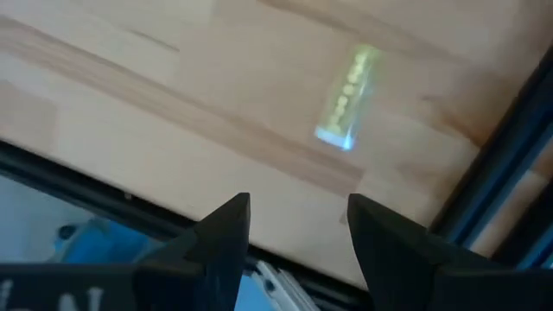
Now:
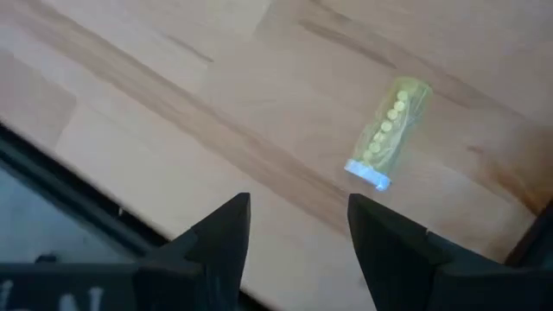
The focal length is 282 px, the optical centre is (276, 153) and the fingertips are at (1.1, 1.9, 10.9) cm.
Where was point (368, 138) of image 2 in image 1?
[333, 104]
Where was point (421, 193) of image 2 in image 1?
[383, 144]
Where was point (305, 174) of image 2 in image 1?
[282, 143]
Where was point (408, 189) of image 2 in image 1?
[372, 142]
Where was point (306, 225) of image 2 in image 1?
[290, 185]
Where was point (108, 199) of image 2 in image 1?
[112, 187]
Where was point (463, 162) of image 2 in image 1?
[418, 111]
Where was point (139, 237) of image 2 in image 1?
[150, 215]
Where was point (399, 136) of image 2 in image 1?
[360, 97]
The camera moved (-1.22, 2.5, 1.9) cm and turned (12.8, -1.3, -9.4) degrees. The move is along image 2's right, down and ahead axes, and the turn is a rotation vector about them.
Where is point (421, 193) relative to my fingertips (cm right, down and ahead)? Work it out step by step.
In image 1: (383, 144)
Lens distortion: small
With the camera's turn undone = (383, 144) rotated by (-12.8, 1.3, 9.4) degrees = (388, 227)
Parallax in y = 227 − 193 = 34 px
Pixels from centre = 227 − 153 = 74 px
Depth = (focal length × move down − pixels from centre × move ahead) / parallax = (282 × 2.5 − 74 × 1.9) / 34 = (705 − 140.6) / 34 = 564.4 / 34 = 16.6 cm
Right of the camera = (x − centre x) × depth / focal length = (421 − 276) × 16.6 / 282 = 8.5 cm
Down from the camera = (y − centre y) × depth / focal length = (193 − 153) × 16.6 / 282 = 2.4 cm
From the fingertips = (right, down, depth) − fingertips = (8.5, 2.4, 16.6) − (1.1, 1.9, 10.9) = (7.4, 0.5, 5.7) cm
Between the fingers? no
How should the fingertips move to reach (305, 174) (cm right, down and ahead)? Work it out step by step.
In image 1: (282, 143)
Lens distortion: small
With the camera's turn undone = (282, 143) rotated by (-12.8, 1.3, 9.4) degrees = (285, 208)
Parallax in y = 208 − 174 = 34 px
Pixels from centre = 208 − 153 = 55 px
Depth = (focal length × move down − pixels from centre × move ahead) / parallax = (282 × 2.5 − 55 × 1.9) / 34 = (705 − 104.5) / 34 = 600.5 / 34 = 17.7 cm
Right of the camera = (x − centre x) × depth / focal length = (305 − 276) × 17.7 / 282 = 1.8 cm
Down from the camera = (y − centre y) × depth / focal length = (174 − 153) × 17.7 / 282 = 1.3 cm
From the fingertips = (right, down, depth) − fingertips = (1.8, 1.3, 17.7) − (1.1, 1.9, 10.9) = (0.7, -0.6, 6.8) cm
Between the fingers? no
